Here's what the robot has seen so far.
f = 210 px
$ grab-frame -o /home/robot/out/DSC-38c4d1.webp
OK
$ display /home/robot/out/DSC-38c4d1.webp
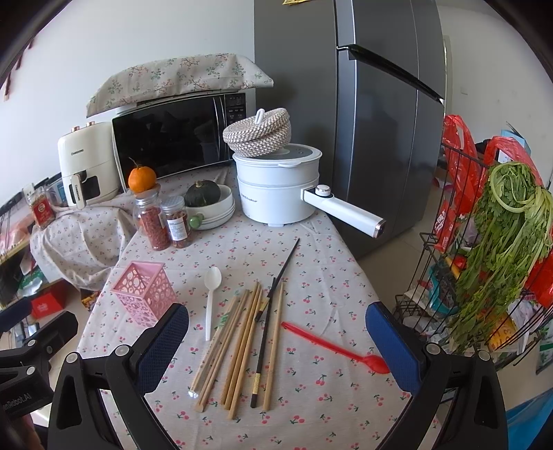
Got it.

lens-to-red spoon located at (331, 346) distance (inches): 11
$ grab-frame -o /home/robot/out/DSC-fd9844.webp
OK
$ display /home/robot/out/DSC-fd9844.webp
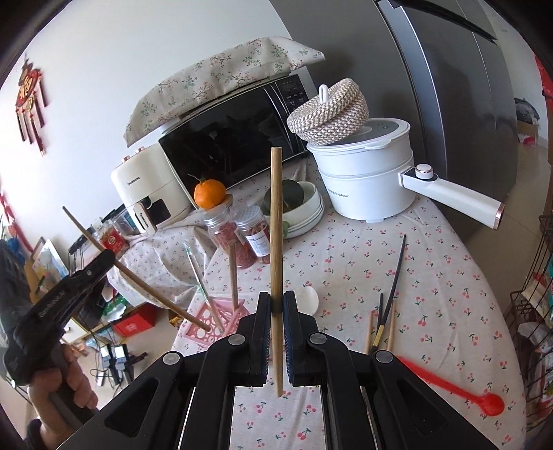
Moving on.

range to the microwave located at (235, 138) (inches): 21
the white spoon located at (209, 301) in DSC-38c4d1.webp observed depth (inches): 14
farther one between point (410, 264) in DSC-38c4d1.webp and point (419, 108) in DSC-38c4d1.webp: point (410, 264) in DSC-38c4d1.webp
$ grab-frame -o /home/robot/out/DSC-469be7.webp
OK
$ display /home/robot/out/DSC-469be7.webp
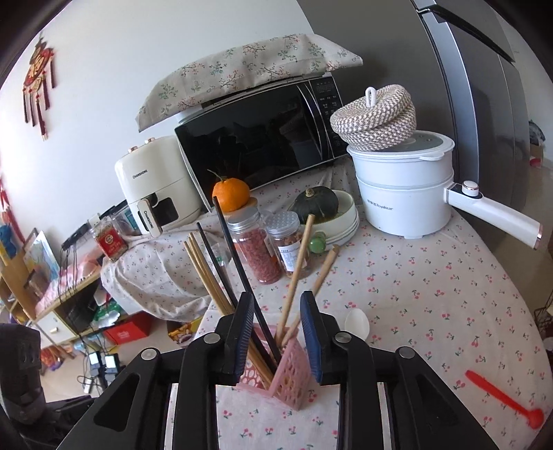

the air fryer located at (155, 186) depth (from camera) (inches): 21
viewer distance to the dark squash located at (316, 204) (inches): 16
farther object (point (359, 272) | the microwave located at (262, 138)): microwave located at (262, 138)
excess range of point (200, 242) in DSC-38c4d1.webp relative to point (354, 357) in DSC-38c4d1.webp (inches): 10
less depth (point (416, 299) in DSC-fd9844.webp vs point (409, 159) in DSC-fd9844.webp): point (416, 299) in DSC-fd9844.webp
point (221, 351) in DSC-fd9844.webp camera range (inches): 3
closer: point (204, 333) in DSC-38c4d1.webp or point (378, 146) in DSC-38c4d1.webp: point (204, 333) in DSC-38c4d1.webp
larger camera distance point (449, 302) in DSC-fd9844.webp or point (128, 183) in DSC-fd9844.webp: point (128, 183) in DSC-fd9844.webp
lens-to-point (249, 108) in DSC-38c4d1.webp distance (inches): 25
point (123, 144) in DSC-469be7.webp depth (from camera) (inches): 25
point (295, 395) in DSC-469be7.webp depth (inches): 8
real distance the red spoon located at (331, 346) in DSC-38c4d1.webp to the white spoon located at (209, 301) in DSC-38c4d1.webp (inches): 9
